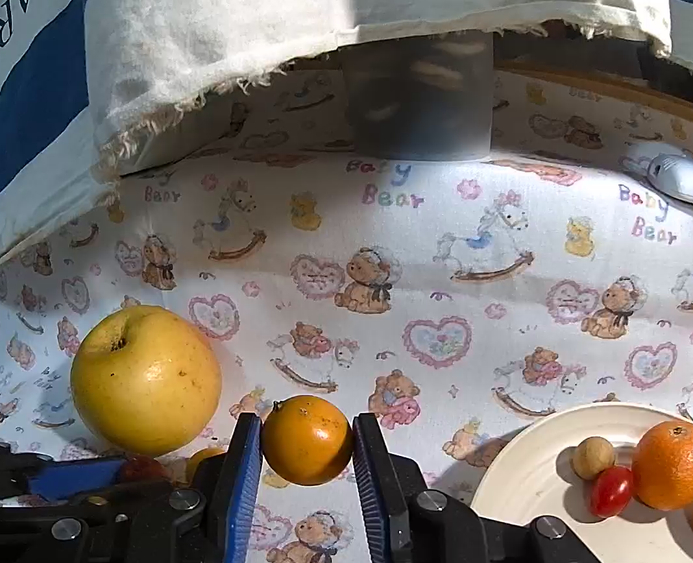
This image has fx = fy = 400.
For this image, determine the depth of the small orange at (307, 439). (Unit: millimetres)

105 millimetres, roughly.

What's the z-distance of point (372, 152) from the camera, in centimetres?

Estimated at 18.9 centimetres.

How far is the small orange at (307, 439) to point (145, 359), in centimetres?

Approximately 10.9 centimetres.

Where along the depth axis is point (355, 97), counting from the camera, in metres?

Point (355, 97) sits about 0.189 metres away.

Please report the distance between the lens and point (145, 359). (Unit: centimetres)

About 17.1 centimetres from the camera.

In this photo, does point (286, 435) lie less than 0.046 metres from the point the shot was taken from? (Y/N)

N

